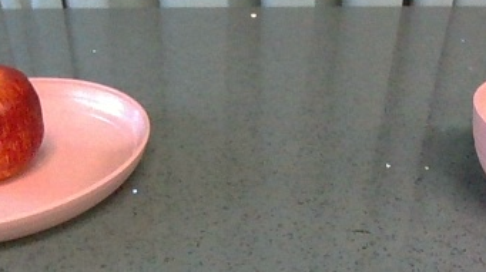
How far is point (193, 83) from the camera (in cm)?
50.8
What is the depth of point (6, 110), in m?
0.318
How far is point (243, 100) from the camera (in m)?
0.470
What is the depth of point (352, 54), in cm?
56.4
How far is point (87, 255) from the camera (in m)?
0.301
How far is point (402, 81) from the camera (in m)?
0.515
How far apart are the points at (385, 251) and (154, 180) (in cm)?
15.5
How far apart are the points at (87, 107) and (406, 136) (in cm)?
23.9
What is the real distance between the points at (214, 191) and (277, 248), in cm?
7.0
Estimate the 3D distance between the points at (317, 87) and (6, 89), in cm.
26.9
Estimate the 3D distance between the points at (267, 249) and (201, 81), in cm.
25.3
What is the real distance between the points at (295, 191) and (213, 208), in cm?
5.4
